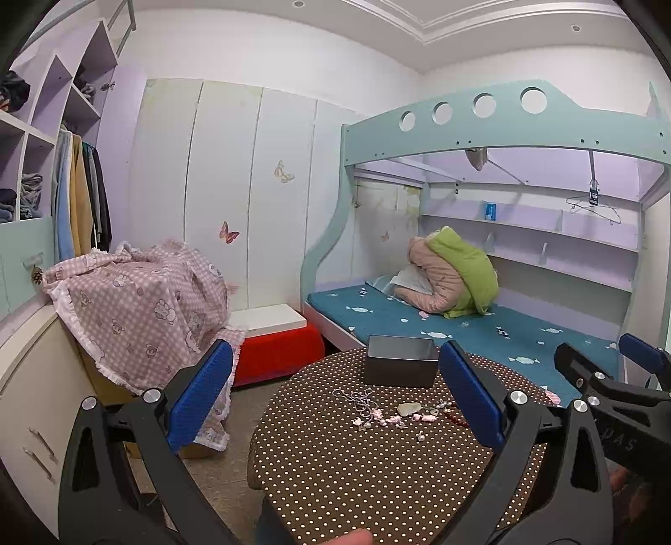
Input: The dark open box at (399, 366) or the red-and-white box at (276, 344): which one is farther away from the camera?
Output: red-and-white box
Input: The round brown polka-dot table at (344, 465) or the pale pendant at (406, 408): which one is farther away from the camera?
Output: pale pendant
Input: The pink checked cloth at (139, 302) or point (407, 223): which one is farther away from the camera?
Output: point (407, 223)
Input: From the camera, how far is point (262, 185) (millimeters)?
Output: 1491
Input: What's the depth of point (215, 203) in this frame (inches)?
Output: 53.7
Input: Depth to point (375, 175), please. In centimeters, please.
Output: 187.1
